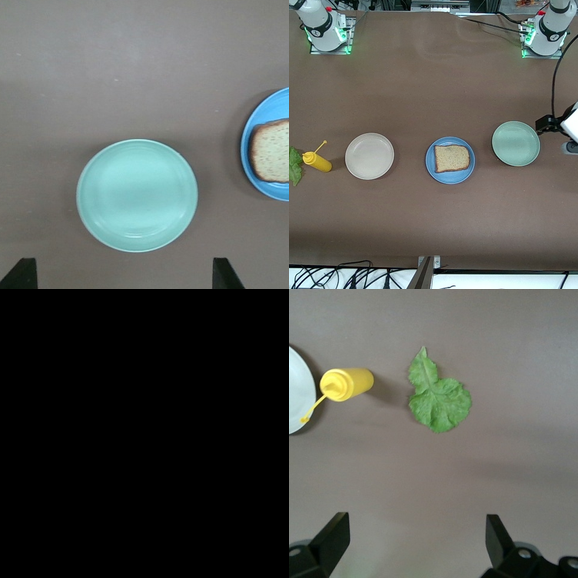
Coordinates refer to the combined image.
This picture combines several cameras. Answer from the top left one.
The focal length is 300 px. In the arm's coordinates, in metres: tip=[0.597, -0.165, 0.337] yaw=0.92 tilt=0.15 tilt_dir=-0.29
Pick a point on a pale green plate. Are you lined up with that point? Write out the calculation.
Pale green plate: pixel (137, 194)
Where the gripper would land: (128, 144)
Error right in the image ≈ 0.013 m
Error up in the image ≈ -0.090 m
Image right, in the arm's axes = (cos(yaw), sin(yaw)) = (cos(0.92), sin(0.92)) = (0.606, 0.796)
Image up, in the arm's axes = (-sin(yaw), cos(yaw)) = (-0.796, 0.606)
Move = error right × image right + error up × image up = 0.013 × (0.606, 0.796) + (-0.090) × (-0.796, 0.606) = (0.080, -0.044) m
Target = tip + move = (0.597, -0.165) + (0.080, -0.044) = (0.677, -0.209) m
Distance to move = √(0.080² + (-0.044)²) = 0.091 m
Lined up (within 0.02 m)? 0.091 ≥ 0.02, so no
